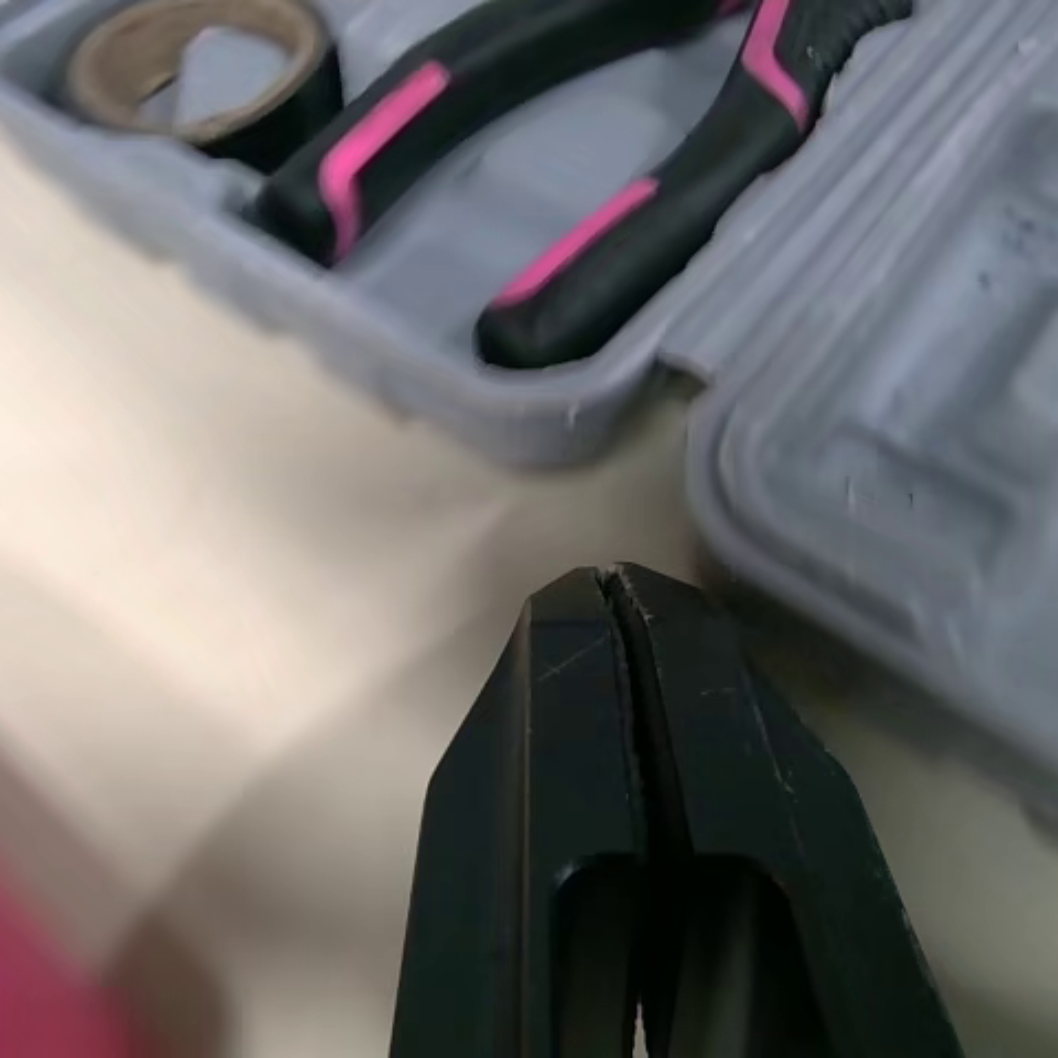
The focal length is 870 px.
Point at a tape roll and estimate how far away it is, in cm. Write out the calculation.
Location: (131, 60)
Endpoints: (67, 85), (340, 85)
Apparent size = 340 − 67 = 273 px
Physical size ≈ 4.3 cm
Depth = focal length × physical size ÷ apparent size = 870 × 4.3 ÷ 273 = 13.7 cm
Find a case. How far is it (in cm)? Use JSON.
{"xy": [953, 329], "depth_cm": 10.7}
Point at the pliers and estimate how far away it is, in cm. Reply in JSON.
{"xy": [508, 49], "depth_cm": 13.0}
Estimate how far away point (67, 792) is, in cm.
9.5
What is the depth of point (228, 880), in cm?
9.0
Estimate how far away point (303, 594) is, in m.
0.106
